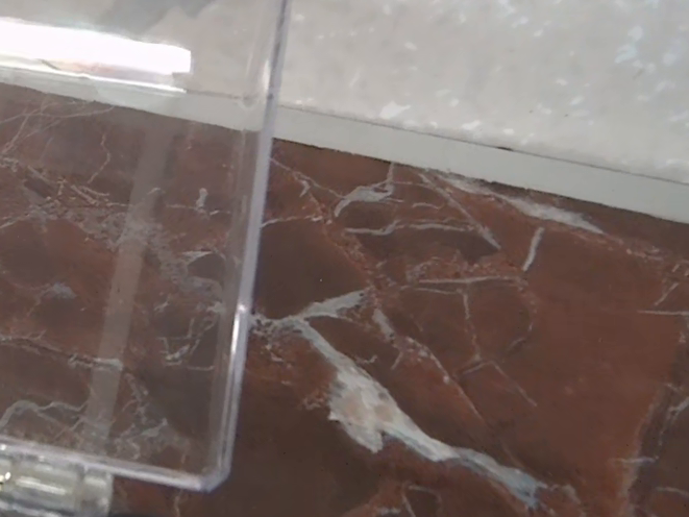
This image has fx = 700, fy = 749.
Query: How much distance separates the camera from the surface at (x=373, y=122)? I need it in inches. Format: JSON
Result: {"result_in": 13.6}
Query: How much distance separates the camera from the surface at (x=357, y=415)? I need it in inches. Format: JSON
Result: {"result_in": 9.6}
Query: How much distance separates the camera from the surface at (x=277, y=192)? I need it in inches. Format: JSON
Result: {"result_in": 11.1}
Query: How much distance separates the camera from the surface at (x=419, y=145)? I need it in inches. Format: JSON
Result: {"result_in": 12.6}
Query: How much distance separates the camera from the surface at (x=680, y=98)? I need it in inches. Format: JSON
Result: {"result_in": 13.2}
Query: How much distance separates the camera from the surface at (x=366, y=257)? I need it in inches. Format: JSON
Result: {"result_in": 10.9}
